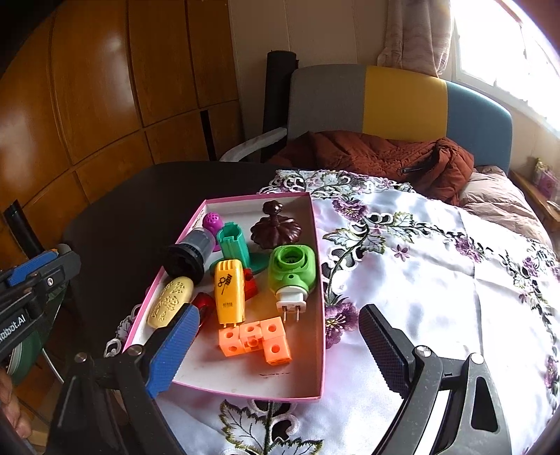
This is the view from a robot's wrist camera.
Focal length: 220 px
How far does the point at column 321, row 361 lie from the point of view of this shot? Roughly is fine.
I'd estimate 15cm.

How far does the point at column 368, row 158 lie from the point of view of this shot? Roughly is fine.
I'd estimate 64cm.

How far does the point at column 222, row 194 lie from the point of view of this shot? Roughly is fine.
I'd estimate 44cm.

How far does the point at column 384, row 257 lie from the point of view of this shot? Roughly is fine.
I'd estimate 26cm.

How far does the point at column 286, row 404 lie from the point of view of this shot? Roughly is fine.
I'd estimate 15cm.

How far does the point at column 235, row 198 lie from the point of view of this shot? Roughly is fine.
I'd estimate 36cm.

